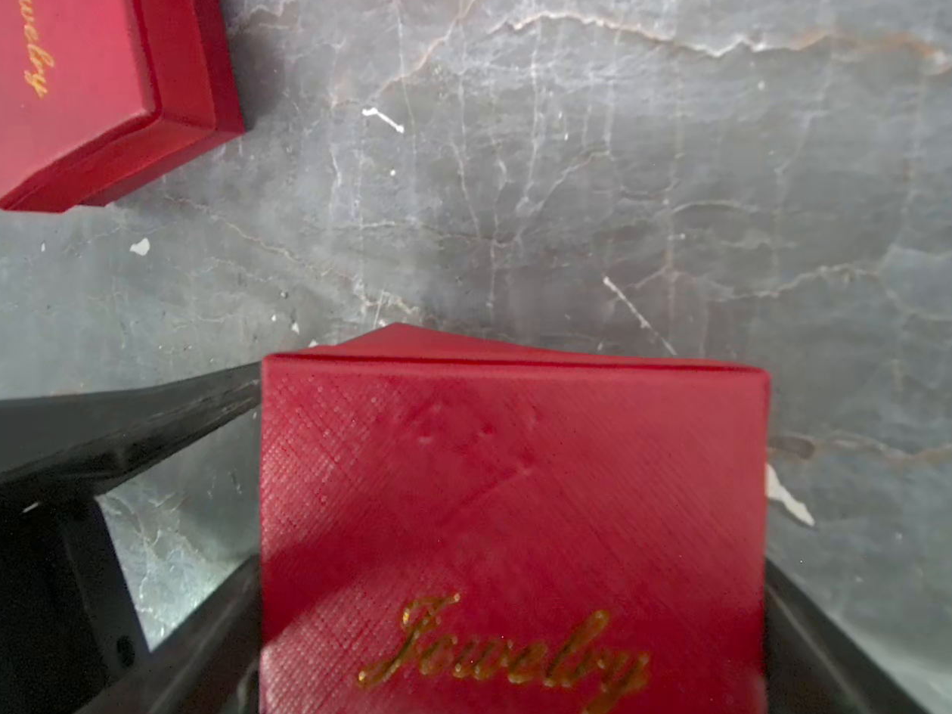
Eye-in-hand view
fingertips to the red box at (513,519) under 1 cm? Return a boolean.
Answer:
false
